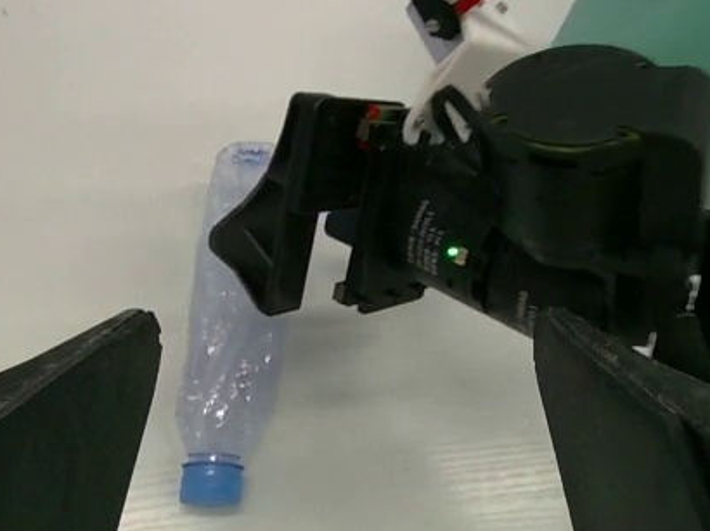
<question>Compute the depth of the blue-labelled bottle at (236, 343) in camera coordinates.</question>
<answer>Estimated at 15.5 inches.</answer>
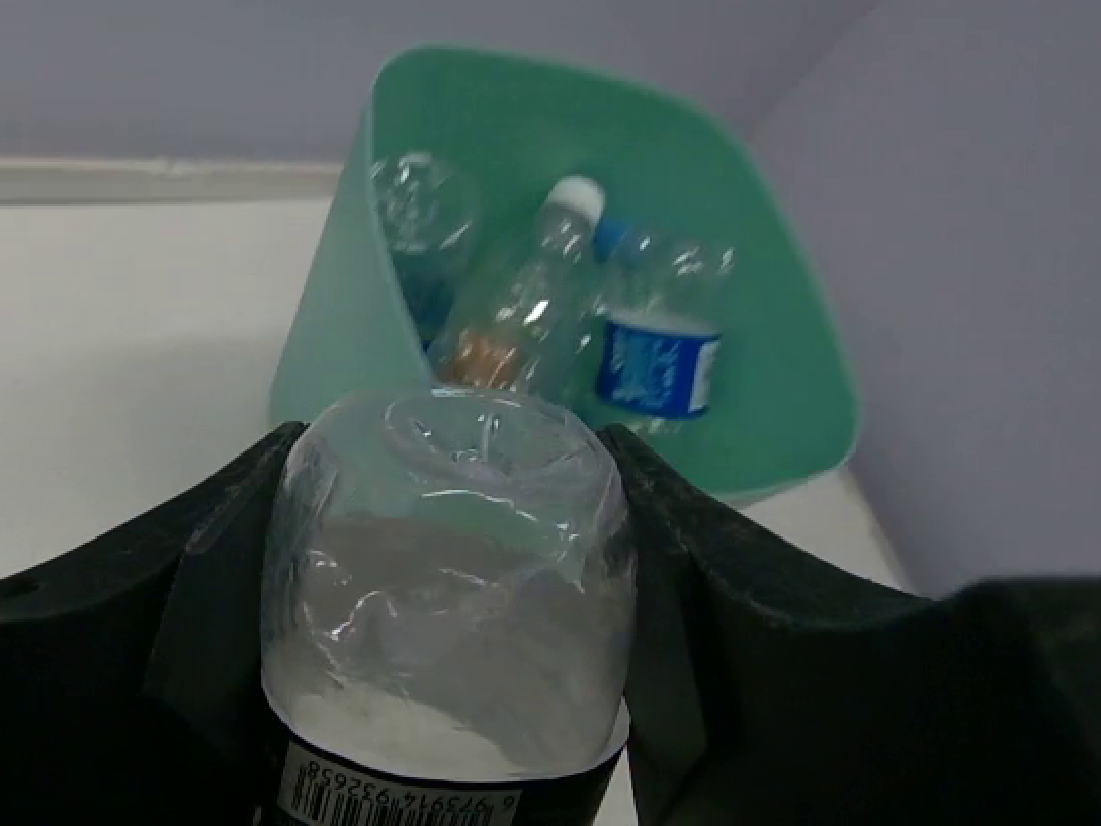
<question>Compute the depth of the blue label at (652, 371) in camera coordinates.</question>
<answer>Estimated at 15.0 inches.</answer>
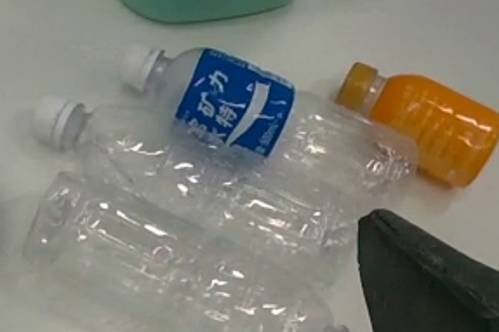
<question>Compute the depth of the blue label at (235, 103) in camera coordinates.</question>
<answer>Estimated at 17.2 inches.</answer>
